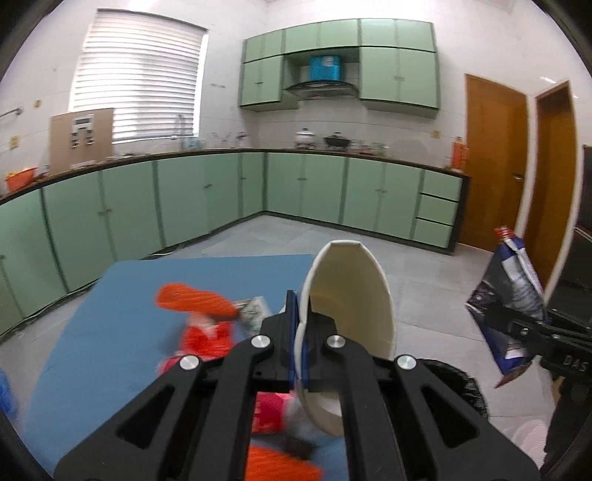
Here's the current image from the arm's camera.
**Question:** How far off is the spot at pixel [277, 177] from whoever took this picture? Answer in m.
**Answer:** 2.37 metres

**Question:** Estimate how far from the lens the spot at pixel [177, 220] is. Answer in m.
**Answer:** 1.56 metres

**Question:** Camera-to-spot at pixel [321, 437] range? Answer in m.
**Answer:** 0.15 metres

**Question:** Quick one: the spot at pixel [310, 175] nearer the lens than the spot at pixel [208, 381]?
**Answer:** Nope

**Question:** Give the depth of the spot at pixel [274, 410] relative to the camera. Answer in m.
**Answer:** 0.16 metres

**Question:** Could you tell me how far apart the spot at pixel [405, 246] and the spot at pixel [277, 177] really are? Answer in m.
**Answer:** 1.48 metres

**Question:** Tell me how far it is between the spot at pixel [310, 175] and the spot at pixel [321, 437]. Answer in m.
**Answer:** 2.21 metres

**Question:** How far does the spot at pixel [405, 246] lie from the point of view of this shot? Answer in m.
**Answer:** 1.93 metres

